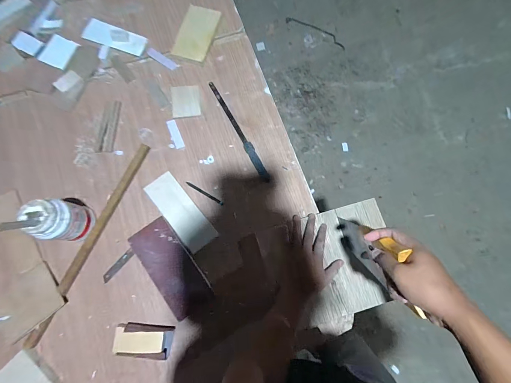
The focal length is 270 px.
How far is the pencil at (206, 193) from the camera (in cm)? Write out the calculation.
Edges: (185, 181), (223, 204)
True span across the line of sight: about 10.1 cm
Span in pixels = sqrt((223 - 185)^2 + (204 - 181)^2) = 44 px
Depth = focal length * true span / span in pixels = 270 * 10.1 / 44 = 62.0 cm
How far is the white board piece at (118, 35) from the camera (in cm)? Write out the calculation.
Edges: (85, 27), (145, 49)
True span across the line of sight: about 17.1 cm
Span in pixels = sqrt((145 - 85)^2 + (49 - 27)^2) = 64 px
Depth = focal length * true span / span in pixels = 270 * 17.1 / 64 = 72.1 cm
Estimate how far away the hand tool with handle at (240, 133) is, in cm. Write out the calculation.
Edges: (211, 81), (268, 182)
True span across the line of sight: about 28.7 cm
Span in pixels = sqrt((268 - 211)^2 + (182 - 81)^2) = 116 px
Depth = focal length * true span / span in pixels = 270 * 28.7 / 116 = 66.8 cm
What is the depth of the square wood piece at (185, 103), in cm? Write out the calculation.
Edges: (185, 85), (185, 117)
True span across the line of sight: about 8.1 cm
Span in pixels = 117 - 85 = 32 px
Depth = focal length * true span / span in pixels = 270 * 8.1 / 32 = 68.3 cm
